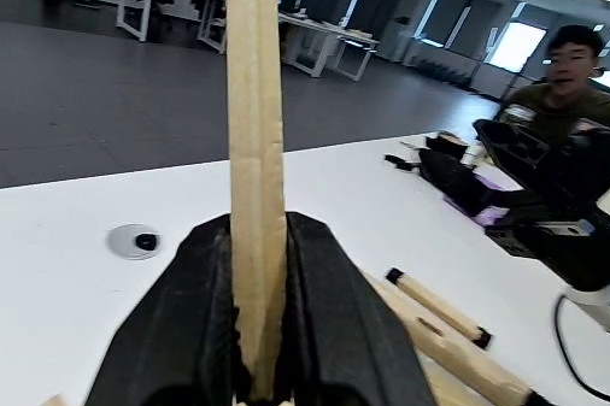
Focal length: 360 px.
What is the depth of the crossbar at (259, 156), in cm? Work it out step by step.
Real size ≈ 1.1 cm
Opposite edges: (229, 157), (282, 156)
Apparent size = √((282 − 229)² + (157 − 156)²) = 53 px
Depth = focal length × real size ÷ apparent size = 360 × 1.1 ÷ 53 = 7.5 cm
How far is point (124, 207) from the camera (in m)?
0.445
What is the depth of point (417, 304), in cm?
44.2
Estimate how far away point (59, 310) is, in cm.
30.2
